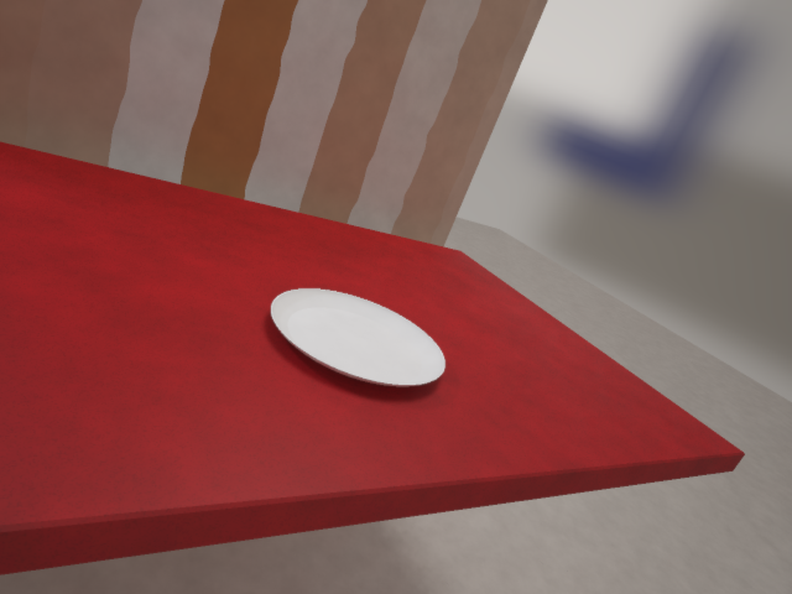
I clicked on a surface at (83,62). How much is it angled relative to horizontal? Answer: 90°
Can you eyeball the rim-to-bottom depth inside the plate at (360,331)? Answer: 1.2 cm
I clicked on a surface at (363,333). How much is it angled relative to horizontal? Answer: 0°
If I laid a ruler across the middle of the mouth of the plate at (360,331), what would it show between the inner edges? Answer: 17.3 cm
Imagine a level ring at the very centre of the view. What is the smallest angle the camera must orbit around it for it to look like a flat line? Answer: 19°
